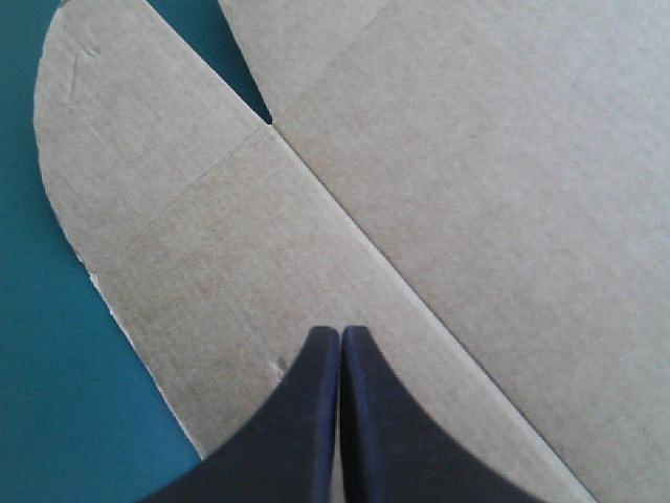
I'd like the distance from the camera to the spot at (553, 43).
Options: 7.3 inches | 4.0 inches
7.3 inches
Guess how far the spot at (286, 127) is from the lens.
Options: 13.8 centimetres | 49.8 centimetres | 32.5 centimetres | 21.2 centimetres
21.2 centimetres
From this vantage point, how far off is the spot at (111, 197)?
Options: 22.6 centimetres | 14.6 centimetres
22.6 centimetres
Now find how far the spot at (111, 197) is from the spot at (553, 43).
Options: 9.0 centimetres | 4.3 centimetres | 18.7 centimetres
18.7 centimetres
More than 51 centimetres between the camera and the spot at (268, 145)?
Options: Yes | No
No
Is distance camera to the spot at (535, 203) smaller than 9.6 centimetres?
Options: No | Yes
No
